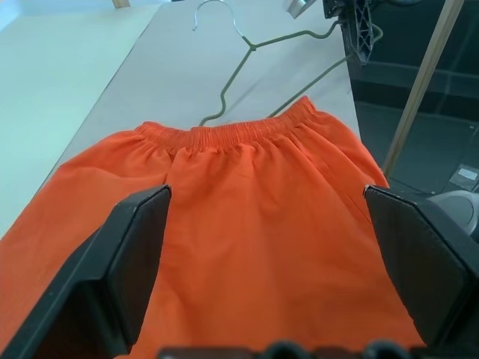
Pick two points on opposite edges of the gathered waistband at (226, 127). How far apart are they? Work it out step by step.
Physical span ≈ 19.9 cm
Endpoints: (151, 140), (317, 113)
Span in the image = √((317 - 151)² + (140 - 113)²) = 168 px
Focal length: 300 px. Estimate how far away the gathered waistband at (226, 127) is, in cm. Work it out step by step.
Depth = focal length × physical span / span in the image = 300 × 19.9 / 168 = 35.5 cm
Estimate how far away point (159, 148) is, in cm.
35.1
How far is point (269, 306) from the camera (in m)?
0.25
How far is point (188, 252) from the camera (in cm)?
28.0
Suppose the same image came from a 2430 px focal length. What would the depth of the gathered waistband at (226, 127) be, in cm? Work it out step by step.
Depth = focal length × physical span / span in the image = 2430 × 19.9 / 168 = 287.8 cm
